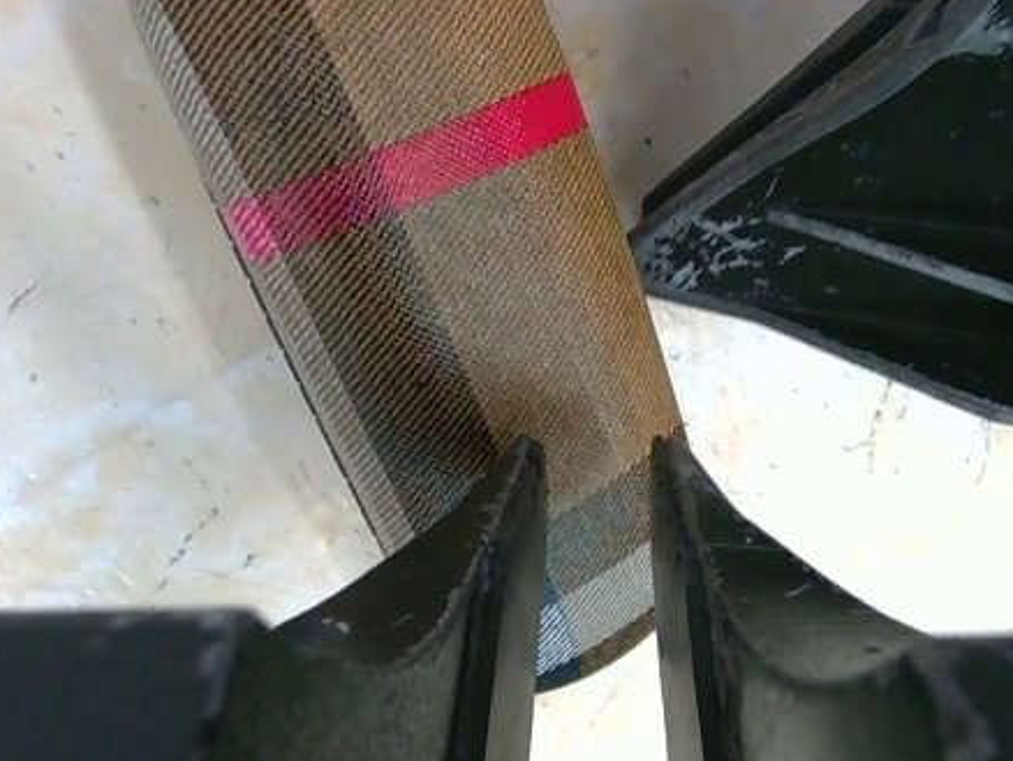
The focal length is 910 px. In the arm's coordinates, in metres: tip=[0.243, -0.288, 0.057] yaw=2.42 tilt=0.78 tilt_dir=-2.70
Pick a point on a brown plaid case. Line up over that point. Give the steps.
Brown plaid case: pixel (345, 31)
Spot straight below the gripper: (581, 449)
Gap right in the picture: about -0.037 m
Gap up in the picture: about 0.068 m
Picture right, in the arm's axes = (cos(yaw), sin(yaw)) = (cos(2.42), sin(2.42)) = (-0.751, 0.661)
Picture up, in the arm's axes = (-sin(yaw), cos(yaw)) = (-0.661, -0.751)
Move = gap right * picture right + gap up * picture up = -0.037 * (-0.751, 0.661) + 0.068 * (-0.661, -0.751) = (-0.017, -0.076) m
Target = tip + move = (0.243, -0.288) + (-0.017, -0.076) = (0.226, -0.364) m
Distance to move = sqrt((-0.017)^2 + (-0.076)^2) = 0.078 m
Already lined up (within 0.02 m)? 0.078 >= 0.02, so no
